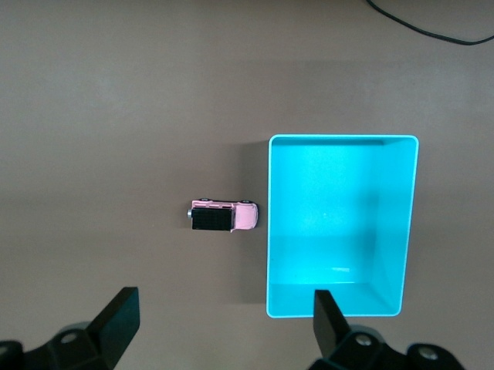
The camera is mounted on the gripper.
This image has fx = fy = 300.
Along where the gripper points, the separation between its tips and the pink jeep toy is fifteen inches.
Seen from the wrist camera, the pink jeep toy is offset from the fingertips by two inches to the left.
